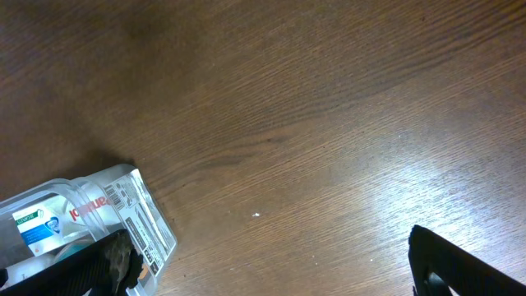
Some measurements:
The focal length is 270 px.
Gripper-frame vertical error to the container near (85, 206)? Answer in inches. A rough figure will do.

down: 2 inches

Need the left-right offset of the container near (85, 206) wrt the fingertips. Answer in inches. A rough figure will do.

left: 5 inches

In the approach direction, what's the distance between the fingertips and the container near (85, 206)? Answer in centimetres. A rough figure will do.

around 9 centimetres

